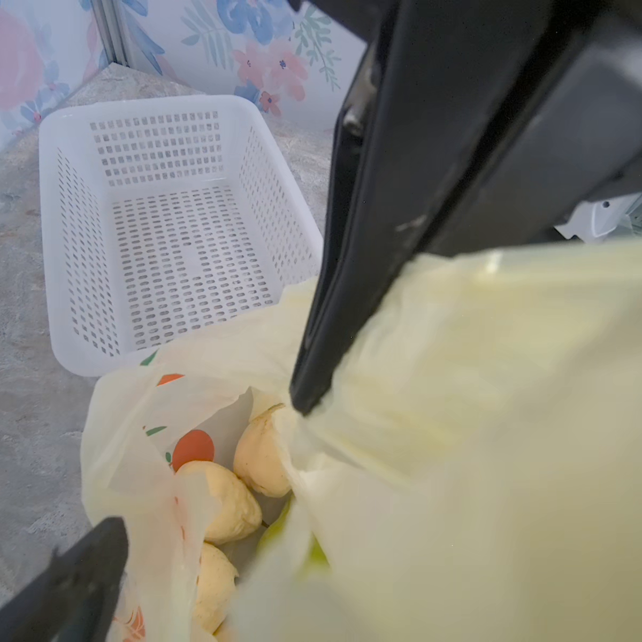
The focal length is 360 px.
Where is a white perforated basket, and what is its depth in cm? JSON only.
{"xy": [181, 232], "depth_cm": 49.9}
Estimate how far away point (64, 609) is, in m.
0.07
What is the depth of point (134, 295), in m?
0.44
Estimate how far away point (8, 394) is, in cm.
37.0
